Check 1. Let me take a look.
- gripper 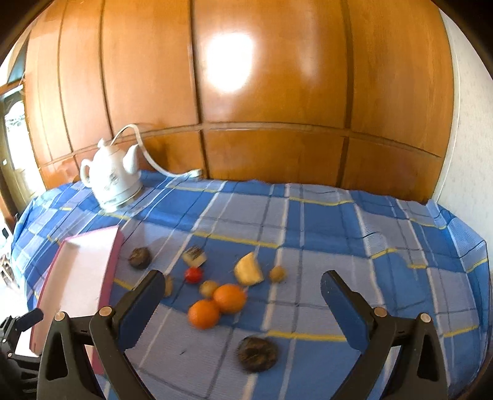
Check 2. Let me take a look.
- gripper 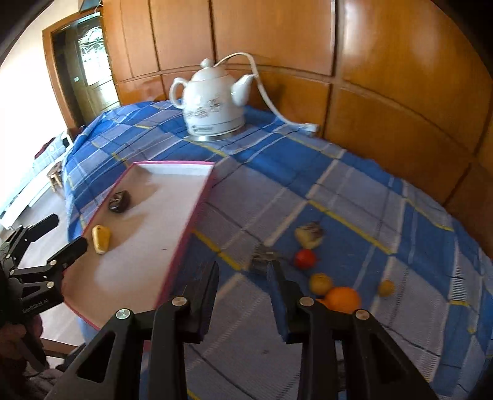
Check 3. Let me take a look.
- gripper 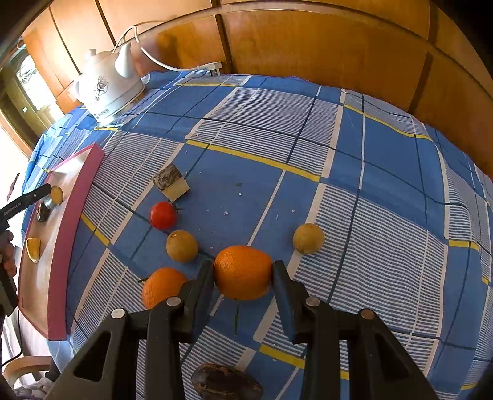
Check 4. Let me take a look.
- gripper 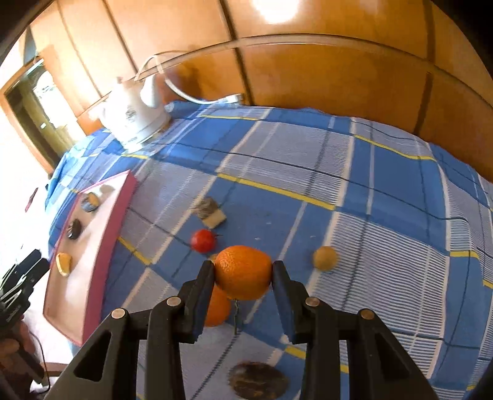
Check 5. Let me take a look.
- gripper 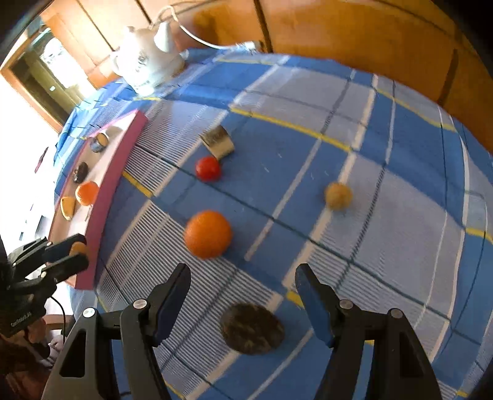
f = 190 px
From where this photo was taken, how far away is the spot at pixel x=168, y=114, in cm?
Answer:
Approximately 26.5 cm
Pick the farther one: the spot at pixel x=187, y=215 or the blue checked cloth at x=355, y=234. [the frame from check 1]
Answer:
The spot at pixel x=187, y=215
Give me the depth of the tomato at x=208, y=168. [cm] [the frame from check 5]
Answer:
Approximately 17.8 cm
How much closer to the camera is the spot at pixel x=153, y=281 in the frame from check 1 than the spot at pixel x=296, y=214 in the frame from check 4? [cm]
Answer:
11.9 cm
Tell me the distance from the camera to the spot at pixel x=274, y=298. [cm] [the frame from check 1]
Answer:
Approximately 24.6 cm
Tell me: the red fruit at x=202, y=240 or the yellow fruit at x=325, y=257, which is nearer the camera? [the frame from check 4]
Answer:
The yellow fruit
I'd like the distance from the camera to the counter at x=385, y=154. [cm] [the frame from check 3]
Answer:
Approximately 17.2 cm
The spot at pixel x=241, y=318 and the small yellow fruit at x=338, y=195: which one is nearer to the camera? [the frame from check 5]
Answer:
The spot at pixel x=241, y=318
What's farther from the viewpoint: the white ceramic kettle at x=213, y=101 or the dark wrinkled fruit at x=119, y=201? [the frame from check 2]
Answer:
The white ceramic kettle
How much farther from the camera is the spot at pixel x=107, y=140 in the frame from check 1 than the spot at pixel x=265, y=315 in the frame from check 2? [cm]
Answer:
36.2 cm
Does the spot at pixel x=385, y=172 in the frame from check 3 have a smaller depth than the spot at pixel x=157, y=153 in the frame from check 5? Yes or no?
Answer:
Yes
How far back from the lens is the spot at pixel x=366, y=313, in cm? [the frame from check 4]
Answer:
Approximately 6.2 cm
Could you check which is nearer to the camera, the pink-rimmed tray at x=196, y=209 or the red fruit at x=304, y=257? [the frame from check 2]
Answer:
The red fruit
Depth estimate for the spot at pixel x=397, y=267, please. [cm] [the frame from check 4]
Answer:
Approximately 14.2 cm
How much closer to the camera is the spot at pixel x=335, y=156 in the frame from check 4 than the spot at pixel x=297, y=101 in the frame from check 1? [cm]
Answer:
14.0 cm
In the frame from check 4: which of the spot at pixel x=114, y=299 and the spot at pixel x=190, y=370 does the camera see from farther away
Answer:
The spot at pixel x=114, y=299
